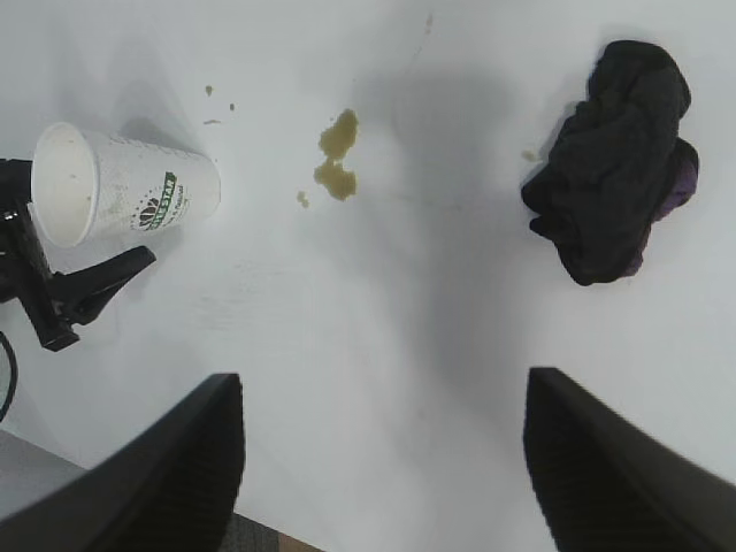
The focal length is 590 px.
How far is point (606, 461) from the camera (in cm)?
8.5
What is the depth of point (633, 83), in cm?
28.2
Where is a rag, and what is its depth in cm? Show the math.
Position in the image: (610, 161)
Edge pixels: (560, 131), (683, 203)
Span in pixels = √((683 - 560)² + (203 - 131)²) = 143 px
Physical span ≈ 6.6 cm
Depth = focal length × physical span / span in pixels = 590 × 6.6 / 143 = 27.2 cm
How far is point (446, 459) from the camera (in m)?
0.38
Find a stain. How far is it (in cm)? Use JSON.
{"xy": [336, 155], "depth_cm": 41.3}
